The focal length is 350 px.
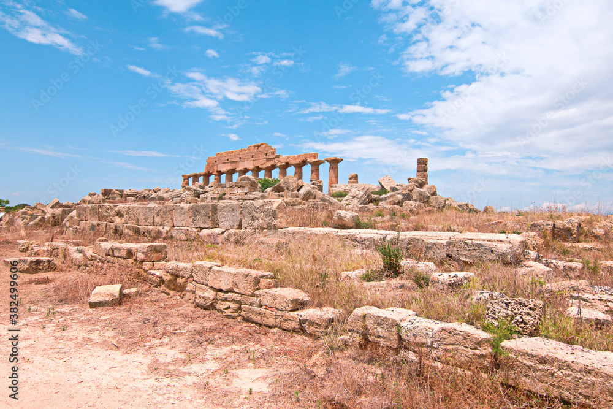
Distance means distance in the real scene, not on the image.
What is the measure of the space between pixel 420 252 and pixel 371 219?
386cm

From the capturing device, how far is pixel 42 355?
12.2 ft

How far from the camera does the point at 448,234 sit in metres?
5.79

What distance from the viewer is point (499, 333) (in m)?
2.66

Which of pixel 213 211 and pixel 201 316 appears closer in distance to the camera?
pixel 201 316

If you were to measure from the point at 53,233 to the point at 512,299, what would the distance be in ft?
48.3

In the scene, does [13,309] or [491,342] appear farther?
[13,309]

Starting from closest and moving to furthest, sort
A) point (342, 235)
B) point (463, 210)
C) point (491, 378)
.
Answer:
1. point (491, 378)
2. point (342, 235)
3. point (463, 210)

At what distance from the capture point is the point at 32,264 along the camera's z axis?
767cm

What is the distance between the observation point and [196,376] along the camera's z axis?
3.26 m

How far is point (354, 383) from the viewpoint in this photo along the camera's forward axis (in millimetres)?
2848

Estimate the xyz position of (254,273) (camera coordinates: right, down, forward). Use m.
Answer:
(-0.70, 0.93, 4.67)

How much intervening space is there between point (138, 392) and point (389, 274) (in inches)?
121

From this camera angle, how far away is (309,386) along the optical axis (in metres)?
2.94

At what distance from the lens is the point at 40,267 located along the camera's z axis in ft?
25.5

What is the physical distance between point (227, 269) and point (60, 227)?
11944 mm

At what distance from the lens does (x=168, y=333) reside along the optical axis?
434 centimetres

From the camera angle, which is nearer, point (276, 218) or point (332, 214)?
point (276, 218)

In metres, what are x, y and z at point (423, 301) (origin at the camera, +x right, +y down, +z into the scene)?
(1.17, 0.97, 3.49)

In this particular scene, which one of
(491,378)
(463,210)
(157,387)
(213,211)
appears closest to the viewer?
(491,378)

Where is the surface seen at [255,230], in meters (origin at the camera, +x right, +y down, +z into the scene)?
(-1.07, 0.54, 7.30)

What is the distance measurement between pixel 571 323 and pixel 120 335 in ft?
15.6

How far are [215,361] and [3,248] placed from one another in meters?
11.3
